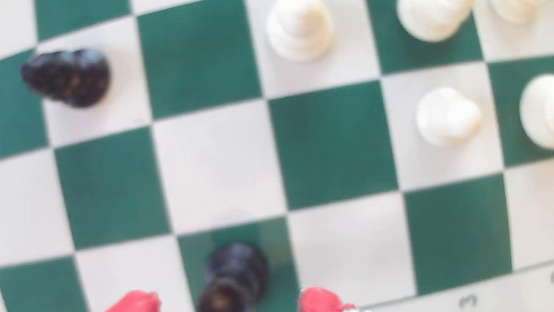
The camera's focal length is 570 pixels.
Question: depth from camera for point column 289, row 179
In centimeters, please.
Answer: 17.8

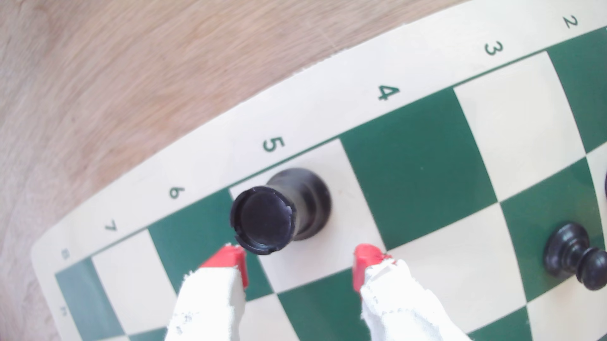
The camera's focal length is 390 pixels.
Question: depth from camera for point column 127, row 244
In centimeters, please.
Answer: 13.3

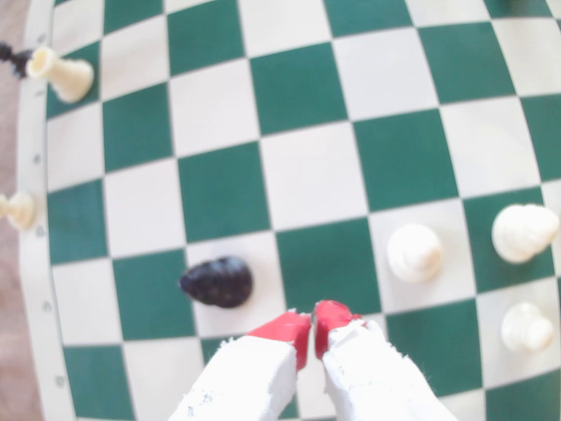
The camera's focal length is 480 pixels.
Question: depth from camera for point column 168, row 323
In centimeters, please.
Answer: 19.4

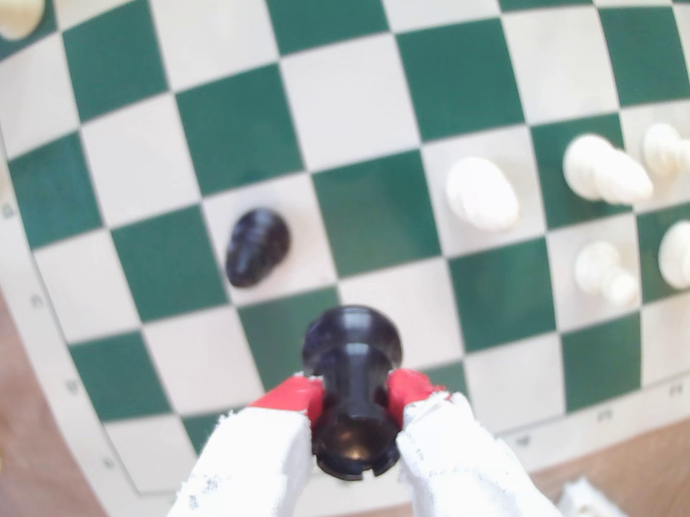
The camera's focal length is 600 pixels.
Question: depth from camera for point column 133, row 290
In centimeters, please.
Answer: 20.5

